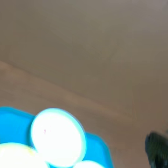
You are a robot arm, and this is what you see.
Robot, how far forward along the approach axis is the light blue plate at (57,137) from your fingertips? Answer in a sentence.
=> The approach depth from the fingertips to the light blue plate at (57,137) is about 27.7 cm.
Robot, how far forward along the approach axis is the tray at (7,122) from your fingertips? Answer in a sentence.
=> The approach depth from the fingertips to the tray at (7,122) is about 26.5 cm.
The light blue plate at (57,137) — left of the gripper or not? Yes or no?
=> yes
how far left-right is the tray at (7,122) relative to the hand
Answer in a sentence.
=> The left/right displacement of the tray at (7,122) relative to the tool tip is 18.4 cm left.
